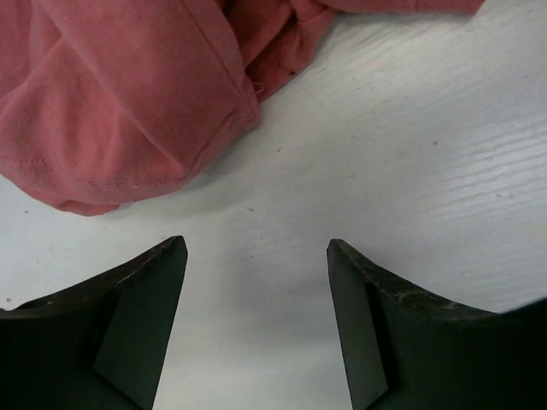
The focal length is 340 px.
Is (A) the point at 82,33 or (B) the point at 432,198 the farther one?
(B) the point at 432,198

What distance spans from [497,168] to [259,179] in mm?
109

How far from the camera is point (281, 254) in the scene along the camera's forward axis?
18.9 centimetres

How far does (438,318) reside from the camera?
60 mm

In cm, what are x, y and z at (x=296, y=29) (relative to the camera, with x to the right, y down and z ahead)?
(1.2, -7.5, 14.0)

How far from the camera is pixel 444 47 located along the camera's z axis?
133 millimetres

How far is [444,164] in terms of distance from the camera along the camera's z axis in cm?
14.7

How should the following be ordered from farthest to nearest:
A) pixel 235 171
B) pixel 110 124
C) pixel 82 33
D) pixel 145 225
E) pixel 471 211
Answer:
pixel 145 225
pixel 235 171
pixel 471 211
pixel 110 124
pixel 82 33

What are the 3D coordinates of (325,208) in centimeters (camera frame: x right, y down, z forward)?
(3.0, 0.0, 17.2)

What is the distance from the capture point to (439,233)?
0.513 feet

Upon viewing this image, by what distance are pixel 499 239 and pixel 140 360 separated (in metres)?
0.153

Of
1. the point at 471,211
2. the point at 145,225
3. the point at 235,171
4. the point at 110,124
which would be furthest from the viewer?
the point at 145,225

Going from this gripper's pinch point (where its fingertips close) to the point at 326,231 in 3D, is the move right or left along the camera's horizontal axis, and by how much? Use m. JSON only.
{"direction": "right", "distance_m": 0.037}

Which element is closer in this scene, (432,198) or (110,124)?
(110,124)

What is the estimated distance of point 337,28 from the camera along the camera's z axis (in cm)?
14.5

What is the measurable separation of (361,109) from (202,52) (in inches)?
3.00

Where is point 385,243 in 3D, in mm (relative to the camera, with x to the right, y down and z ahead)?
(59, 17, 167)

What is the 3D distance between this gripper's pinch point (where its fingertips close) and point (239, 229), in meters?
0.045

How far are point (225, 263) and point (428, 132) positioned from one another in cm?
13.1

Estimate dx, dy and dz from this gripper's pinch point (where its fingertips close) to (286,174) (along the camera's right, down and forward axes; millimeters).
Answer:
(15, -34, 24)

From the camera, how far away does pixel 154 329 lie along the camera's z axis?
0.112 m

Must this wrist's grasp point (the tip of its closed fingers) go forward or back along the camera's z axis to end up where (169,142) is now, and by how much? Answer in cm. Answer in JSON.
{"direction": "back", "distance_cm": 2.4}

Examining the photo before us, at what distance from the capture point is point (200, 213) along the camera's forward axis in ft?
0.653

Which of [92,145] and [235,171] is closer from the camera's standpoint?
[92,145]

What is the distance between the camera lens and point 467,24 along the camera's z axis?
0.129 m

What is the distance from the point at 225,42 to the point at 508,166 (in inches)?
4.88

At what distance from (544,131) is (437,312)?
0.110 metres
